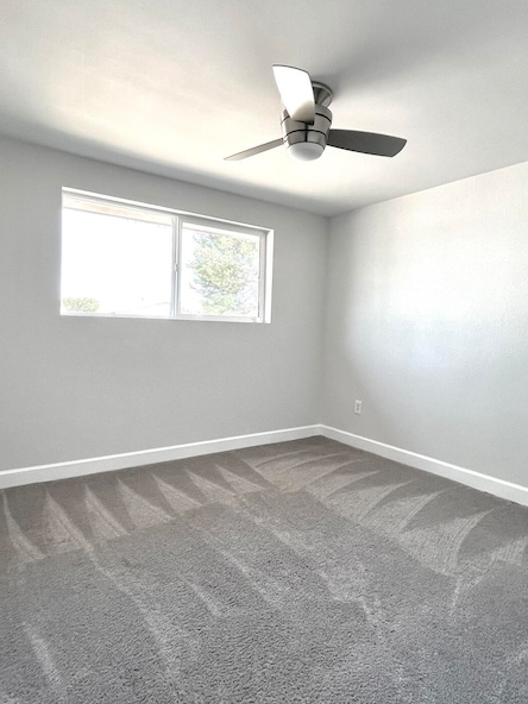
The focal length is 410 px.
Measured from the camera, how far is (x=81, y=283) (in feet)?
10.4

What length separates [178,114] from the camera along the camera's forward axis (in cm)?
236

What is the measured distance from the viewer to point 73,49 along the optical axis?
5.98ft

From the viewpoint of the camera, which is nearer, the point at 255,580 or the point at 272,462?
the point at 255,580

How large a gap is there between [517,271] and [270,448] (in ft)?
8.35

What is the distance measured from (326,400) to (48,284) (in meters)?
2.90

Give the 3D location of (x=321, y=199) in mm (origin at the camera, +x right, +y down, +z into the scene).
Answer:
(533, -1409, 3782)

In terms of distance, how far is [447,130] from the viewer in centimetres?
243

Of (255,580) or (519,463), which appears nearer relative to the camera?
(255,580)

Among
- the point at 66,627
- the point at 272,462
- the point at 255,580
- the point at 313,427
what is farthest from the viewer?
the point at 313,427

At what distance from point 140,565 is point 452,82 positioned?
9.10 feet

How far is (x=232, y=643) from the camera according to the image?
5.03 ft

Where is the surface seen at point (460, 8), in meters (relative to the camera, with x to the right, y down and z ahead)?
(0.73, -1.27, 1.51)

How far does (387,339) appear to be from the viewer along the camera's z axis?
152 inches

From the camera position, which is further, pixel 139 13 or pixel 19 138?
pixel 19 138

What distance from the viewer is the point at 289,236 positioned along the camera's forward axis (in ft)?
13.6

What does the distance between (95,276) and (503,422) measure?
328 cm

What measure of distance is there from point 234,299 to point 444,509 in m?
2.48

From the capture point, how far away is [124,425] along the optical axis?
333cm

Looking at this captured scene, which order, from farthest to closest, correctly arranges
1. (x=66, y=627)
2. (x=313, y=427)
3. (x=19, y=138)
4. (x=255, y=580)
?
(x=313, y=427) → (x=19, y=138) → (x=255, y=580) → (x=66, y=627)

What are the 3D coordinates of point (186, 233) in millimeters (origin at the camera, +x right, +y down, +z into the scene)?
(-690, -1048, 3639)

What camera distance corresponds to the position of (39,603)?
1.73 metres

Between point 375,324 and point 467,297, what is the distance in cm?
92
